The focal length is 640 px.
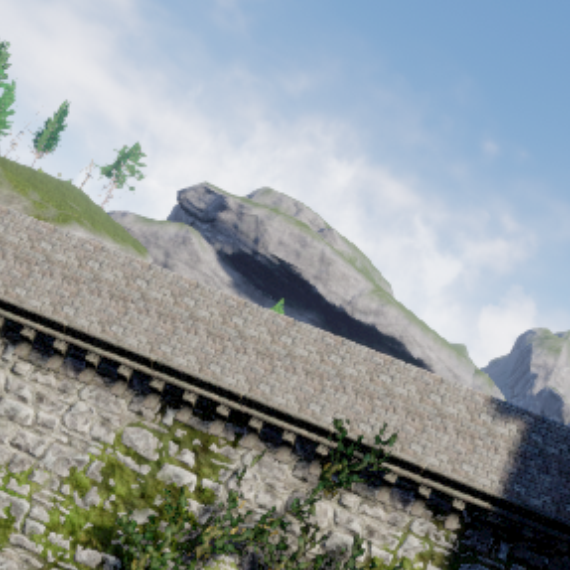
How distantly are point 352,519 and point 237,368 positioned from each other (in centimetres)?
526

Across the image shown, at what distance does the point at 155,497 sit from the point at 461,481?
835cm

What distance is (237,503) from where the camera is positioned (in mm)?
16893

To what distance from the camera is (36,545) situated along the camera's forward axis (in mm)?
17715

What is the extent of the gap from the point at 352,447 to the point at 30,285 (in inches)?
405

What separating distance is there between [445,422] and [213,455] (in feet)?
21.4

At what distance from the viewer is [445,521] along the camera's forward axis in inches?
633

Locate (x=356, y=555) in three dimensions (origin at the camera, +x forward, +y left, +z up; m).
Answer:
(15.92, -1.88, -7.18)

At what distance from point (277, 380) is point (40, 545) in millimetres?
7594

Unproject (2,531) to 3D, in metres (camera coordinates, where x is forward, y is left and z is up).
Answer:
(17.99, 7.37, -6.75)

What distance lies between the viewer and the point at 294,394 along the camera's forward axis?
17.6m

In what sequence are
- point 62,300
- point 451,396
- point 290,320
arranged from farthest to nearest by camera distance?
point 62,300
point 290,320
point 451,396

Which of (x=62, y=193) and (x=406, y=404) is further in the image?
(x=62, y=193)

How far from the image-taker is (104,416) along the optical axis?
1873cm

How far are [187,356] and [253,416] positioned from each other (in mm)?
2515

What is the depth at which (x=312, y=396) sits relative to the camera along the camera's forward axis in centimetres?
1752

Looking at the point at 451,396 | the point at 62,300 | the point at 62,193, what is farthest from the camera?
the point at 62,193

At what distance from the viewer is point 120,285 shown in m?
19.5

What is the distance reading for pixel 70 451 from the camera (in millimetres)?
18493

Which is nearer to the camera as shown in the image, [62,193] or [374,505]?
[374,505]

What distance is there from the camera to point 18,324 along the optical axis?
65.3 ft

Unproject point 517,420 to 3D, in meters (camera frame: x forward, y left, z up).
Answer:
(16.41, -6.42, -3.77)

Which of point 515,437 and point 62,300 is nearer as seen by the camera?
point 515,437
